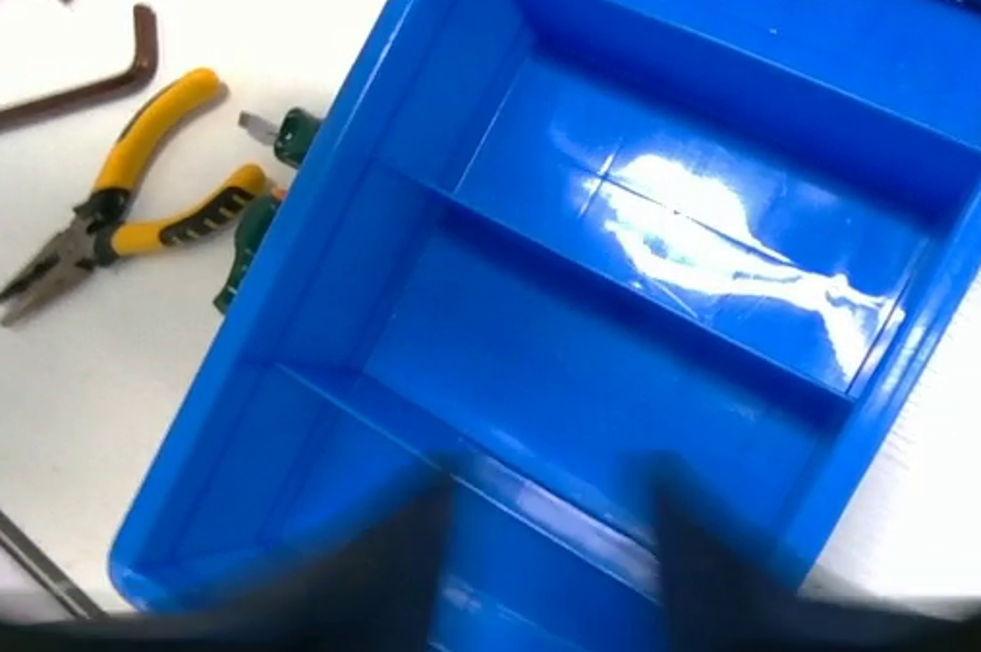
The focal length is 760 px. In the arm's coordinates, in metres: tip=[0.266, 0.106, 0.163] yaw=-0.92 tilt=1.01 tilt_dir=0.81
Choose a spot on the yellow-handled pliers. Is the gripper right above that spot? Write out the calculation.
Yellow-handled pliers: pixel (99, 238)
Going straight down, the gripper lands at: (660, 464)
Gap right in the image: about -0.268 m
Gap up in the image: about 0.105 m
Image right, in the arm's axes = (cos(yaw), sin(yaw)) = (cos(-0.92), sin(-0.92)) = (0.606, -0.796)
Image up, in the arm's axes = (-sin(yaw), cos(yaw)) = (0.796, 0.606)
Move = gap right * image right + gap up * image up = -0.268 * (0.606, -0.796) + 0.105 * (0.796, 0.606) = (-0.079, 0.277) m
Target = tip + move = (0.266, 0.106) + (-0.079, 0.277) = (0.187, 0.383) m
Length of the move = sqrt((-0.079)^2 + 0.277^2) = 0.288 m
Lined up (within 0.02 m)? 0.288 >= 0.02, so no
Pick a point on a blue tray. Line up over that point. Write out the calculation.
Blue tray: pixel (651, 184)
Going straight down, the gripper lands at: (660, 464)
Gap right in the image: about -0.003 m
Gap up in the image: about 0.112 m
Image right, in the arm's axes = (cos(yaw), sin(yaw)) = (cos(-0.92), sin(-0.92)) = (0.606, -0.796)
Image up, in the arm's axes = (-sin(yaw), cos(yaw)) = (0.796, 0.606)
Move = gap right * image right + gap up * image up = -0.003 * (0.606, -0.796) + 0.112 * (0.796, 0.606) = (0.087, 0.070) m
Target = tip + move = (0.266, 0.106) + (0.087, 0.070) = (0.353, 0.176) m
Length of the move = sqrt(0.087^2 + 0.070^2) = 0.112 m
Lined up before moving (within 0.02 m)? 0.112 >= 0.02, so no
